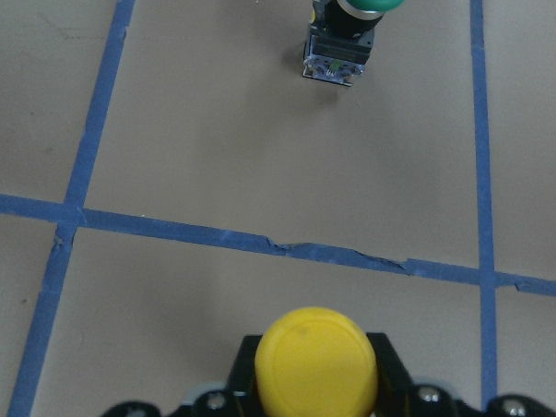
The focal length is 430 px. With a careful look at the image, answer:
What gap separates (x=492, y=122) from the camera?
282 mm

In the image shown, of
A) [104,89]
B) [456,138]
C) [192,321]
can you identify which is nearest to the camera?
[192,321]

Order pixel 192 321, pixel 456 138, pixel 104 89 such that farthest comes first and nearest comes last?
pixel 456 138
pixel 104 89
pixel 192 321

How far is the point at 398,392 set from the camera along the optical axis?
0.385ft

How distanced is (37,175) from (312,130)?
0.15 metres

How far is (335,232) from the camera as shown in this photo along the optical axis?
0.25 metres

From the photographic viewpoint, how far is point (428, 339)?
0.24m

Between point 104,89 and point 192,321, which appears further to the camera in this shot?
point 104,89

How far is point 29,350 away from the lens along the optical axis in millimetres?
207

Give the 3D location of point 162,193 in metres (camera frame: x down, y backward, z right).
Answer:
(-0.008, -0.235, -0.063)

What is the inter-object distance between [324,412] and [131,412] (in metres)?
0.05

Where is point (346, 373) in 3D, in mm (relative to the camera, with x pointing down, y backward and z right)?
(50, -130, 21)

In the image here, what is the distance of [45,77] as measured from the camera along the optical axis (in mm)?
240

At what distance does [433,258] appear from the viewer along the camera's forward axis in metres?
0.25

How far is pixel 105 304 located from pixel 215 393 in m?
0.12

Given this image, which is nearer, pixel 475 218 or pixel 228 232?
pixel 228 232

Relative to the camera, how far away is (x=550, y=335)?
25.2 cm

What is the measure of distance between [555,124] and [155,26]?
0.888 feet

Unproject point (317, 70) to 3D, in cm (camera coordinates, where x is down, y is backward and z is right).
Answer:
(-8.4, -26.1, 2.4)

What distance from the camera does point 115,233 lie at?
226 mm

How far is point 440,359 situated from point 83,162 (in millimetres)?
223

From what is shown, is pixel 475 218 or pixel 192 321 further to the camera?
pixel 475 218
